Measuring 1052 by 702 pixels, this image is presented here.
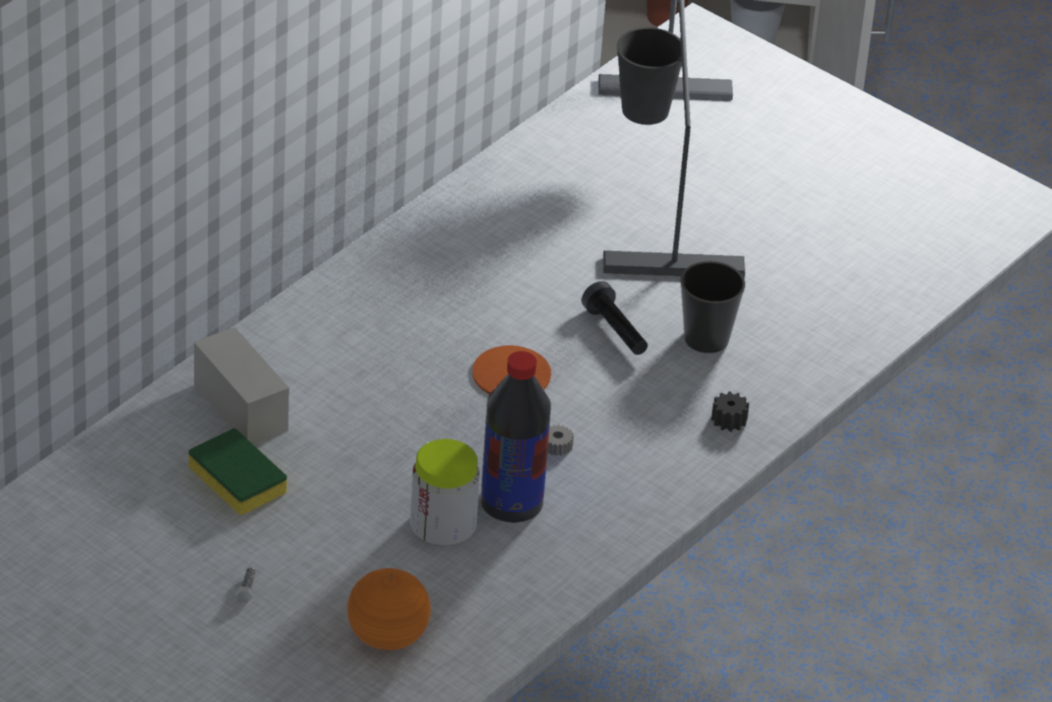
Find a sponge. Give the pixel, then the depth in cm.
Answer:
(237, 471), 435.4 cm

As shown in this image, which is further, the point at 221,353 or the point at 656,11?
the point at 656,11

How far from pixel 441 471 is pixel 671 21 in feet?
2.714

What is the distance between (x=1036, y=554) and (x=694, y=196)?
115.0 centimetres

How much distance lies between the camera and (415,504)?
4300mm

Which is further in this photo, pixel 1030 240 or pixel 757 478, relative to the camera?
pixel 1030 240

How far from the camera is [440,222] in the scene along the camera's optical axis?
4.725 metres

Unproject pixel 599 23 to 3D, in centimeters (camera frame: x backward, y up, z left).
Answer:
(-520.6, 41.1, -9.2)

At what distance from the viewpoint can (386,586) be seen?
13.652 ft

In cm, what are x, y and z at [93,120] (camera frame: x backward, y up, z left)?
(-442.5, 24.6, 46.2)

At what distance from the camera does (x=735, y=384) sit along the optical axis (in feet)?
14.899

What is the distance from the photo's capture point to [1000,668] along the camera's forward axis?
5538 millimetres

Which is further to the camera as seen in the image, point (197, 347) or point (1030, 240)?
point (1030, 240)

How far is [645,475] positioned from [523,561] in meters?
0.190

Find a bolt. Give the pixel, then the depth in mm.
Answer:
(246, 587), 4238 mm

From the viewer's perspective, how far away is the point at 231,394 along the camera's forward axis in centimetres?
441.1

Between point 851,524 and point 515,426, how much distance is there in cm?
154.8

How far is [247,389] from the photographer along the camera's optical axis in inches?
173.16

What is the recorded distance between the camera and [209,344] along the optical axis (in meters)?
4.449
